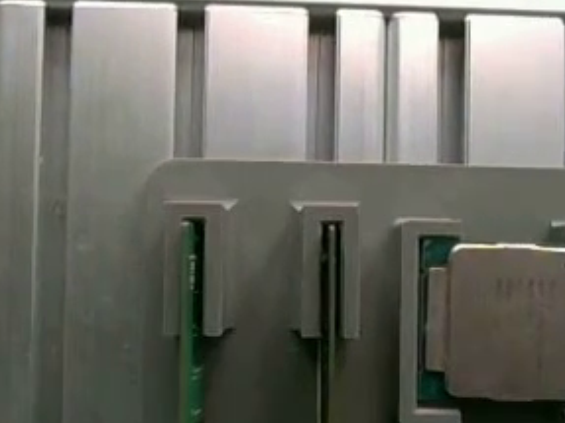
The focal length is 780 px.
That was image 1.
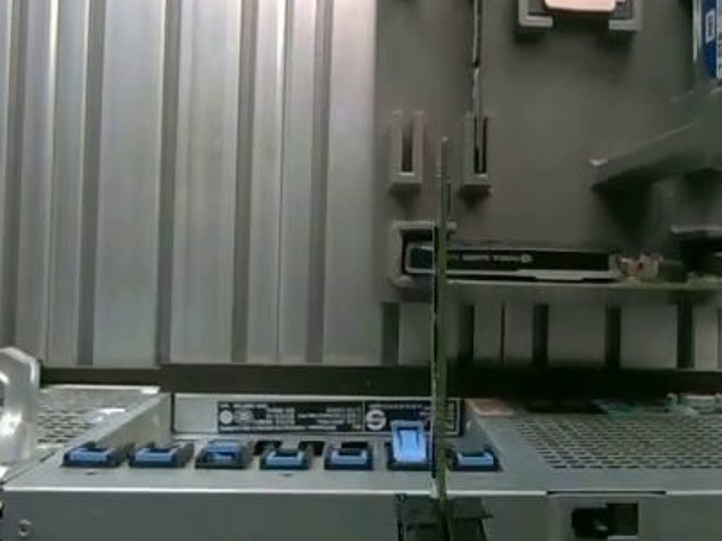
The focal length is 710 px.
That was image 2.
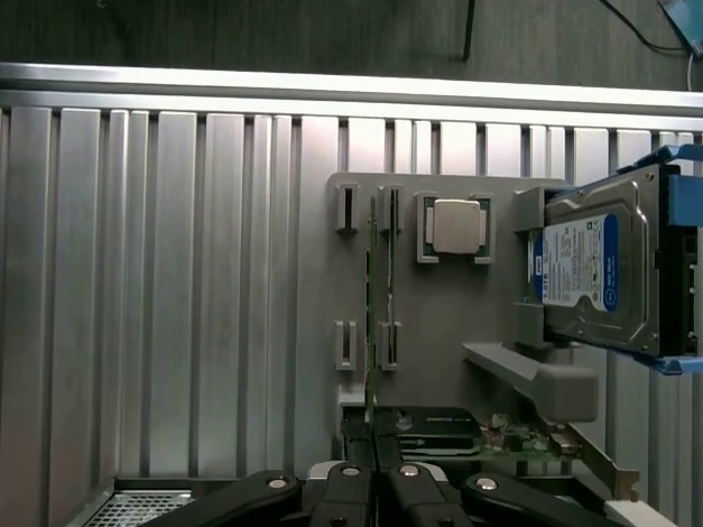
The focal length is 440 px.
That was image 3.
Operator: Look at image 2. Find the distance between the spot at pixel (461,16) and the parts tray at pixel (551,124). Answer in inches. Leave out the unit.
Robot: 2.9
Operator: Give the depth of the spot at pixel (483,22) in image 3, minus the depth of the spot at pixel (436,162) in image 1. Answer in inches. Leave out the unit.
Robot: 41.0
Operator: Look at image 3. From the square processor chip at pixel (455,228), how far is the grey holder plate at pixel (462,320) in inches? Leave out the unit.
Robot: 3.1
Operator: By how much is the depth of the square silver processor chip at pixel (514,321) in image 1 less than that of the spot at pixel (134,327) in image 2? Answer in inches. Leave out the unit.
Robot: 6.3
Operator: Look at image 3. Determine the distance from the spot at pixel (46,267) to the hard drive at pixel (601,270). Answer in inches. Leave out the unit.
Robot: 16.3
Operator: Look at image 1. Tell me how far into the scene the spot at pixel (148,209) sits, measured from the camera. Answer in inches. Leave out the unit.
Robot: 9.0
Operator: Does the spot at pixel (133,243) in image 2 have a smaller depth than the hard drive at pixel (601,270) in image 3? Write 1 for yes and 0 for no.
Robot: 0
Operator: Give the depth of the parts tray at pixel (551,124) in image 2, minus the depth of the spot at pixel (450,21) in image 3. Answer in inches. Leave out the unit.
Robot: -35.7
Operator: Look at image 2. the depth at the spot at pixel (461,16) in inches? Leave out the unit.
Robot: 14.4
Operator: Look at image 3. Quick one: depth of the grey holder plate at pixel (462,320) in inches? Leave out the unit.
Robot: 14.6
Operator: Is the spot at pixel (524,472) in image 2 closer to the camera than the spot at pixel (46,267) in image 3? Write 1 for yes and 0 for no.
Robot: 1
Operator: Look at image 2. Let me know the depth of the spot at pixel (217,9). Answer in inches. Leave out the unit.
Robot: 14.7
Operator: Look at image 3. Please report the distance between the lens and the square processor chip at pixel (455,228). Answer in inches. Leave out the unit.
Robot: 14.1
